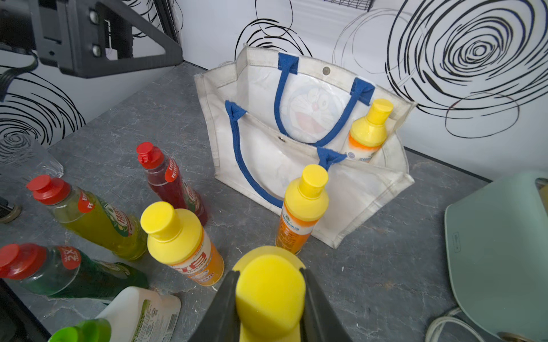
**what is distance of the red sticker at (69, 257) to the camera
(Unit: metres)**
It's roughly 0.219 m from the lens.

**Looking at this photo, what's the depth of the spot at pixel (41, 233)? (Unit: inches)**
About 15.2 in from the camera.

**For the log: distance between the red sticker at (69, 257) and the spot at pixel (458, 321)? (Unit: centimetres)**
About 58.0 cm, straight-line.

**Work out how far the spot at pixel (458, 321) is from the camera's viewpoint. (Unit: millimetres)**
Maybe 324 mm.

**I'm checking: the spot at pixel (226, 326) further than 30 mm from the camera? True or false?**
true

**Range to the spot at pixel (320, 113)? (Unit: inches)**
Roughly 15.6 in from the viewpoint.

